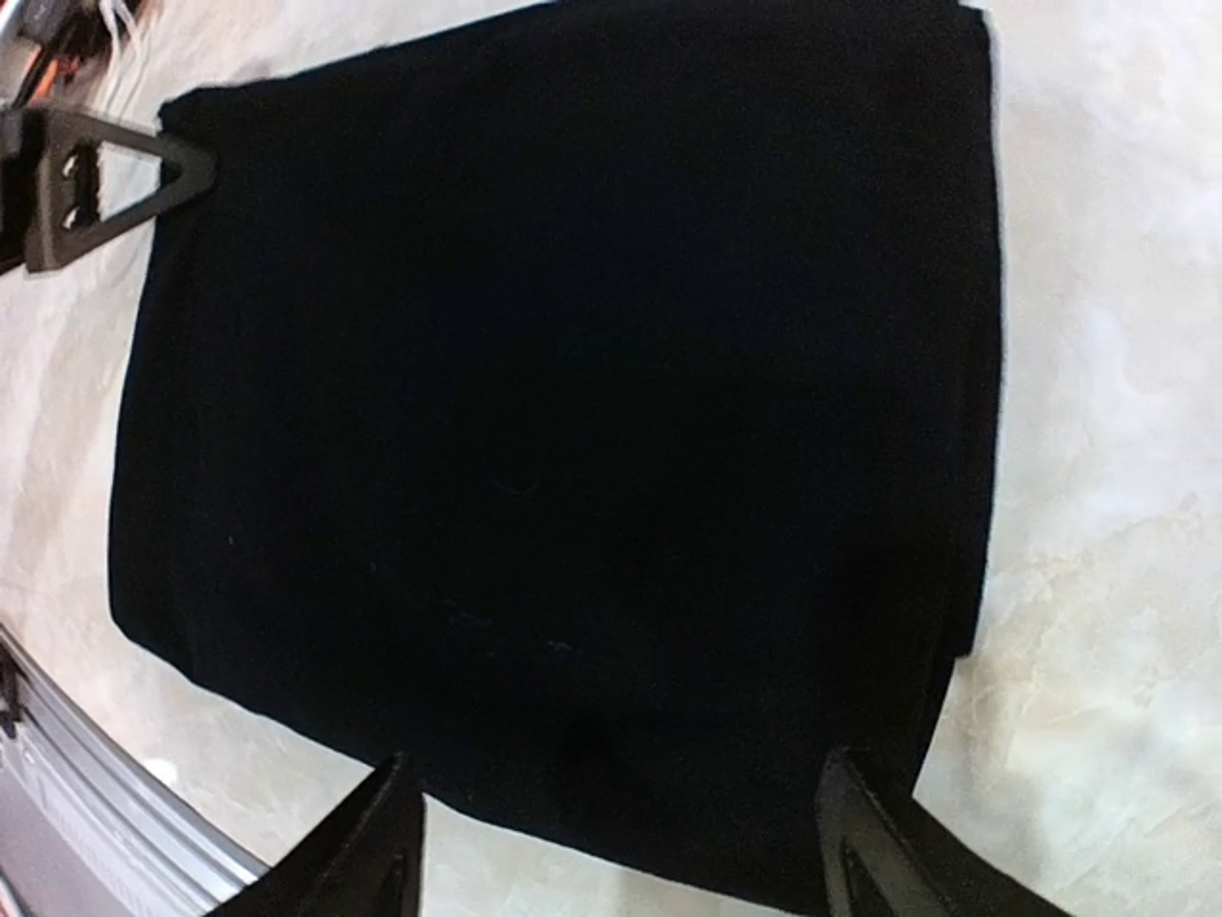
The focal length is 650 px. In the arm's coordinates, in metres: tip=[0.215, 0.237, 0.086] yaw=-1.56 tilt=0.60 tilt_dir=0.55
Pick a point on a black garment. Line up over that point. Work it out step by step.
Black garment: at (554, 469)
Where the gripper would land: (707, 683)
Error right in the picture: about -0.040 m
Error up in the picture: about 0.055 m
Picture right, in the arm's axes = (cos(yaw), sin(yaw)) = (cos(-1.56), sin(-1.56)) = (0.011, -1.000)
Picture up, in the arm's axes = (-sin(yaw), cos(yaw)) = (1.000, 0.011)
Move = error right * picture right + error up * picture up = -0.040 * (0.011, -1.000) + 0.055 * (1.000, 0.011) = (0.055, 0.041) m
Target = tip + move = (0.215, 0.237) + (0.055, 0.041) = (0.270, 0.278) m
Length of the move = sqrt(0.055^2 + 0.041^2) = 0.069 m
Already lined up (within 0.02 m)? 0.069 >= 0.02, so no
